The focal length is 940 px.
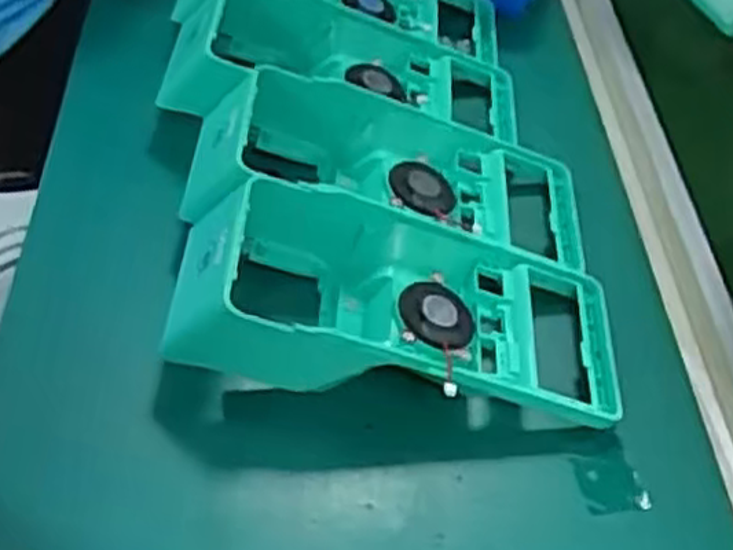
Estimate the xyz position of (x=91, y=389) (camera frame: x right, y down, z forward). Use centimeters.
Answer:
(-11.4, 4.7, 38.7)

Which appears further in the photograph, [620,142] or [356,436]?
[620,142]

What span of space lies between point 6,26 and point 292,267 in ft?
1.662

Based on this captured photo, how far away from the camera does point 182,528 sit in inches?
14.11

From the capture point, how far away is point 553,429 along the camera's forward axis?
1.284ft

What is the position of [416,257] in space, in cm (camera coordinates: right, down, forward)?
(2.2, -0.8, 42.5)

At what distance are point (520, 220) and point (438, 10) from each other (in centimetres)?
18.2

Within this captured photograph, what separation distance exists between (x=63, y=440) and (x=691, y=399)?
268mm

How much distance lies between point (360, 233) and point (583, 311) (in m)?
0.109

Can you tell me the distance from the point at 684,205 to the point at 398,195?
0.140 meters

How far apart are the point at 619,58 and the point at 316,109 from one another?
23.0cm

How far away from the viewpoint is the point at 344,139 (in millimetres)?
476

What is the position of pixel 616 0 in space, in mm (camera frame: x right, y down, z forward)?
(161, -176, 610)

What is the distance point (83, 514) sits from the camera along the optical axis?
1.194 ft

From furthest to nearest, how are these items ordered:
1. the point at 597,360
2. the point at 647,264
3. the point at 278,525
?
1. the point at 647,264
2. the point at 597,360
3. the point at 278,525

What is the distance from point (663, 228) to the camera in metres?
0.451

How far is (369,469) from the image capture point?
0.375 m

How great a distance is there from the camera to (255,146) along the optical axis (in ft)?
1.598

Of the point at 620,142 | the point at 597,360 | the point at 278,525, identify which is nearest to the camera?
the point at 278,525

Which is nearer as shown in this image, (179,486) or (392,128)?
(179,486)

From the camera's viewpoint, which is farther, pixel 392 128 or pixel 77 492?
pixel 392 128

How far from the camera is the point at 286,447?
0.382 metres

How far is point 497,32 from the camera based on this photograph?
0.559 meters
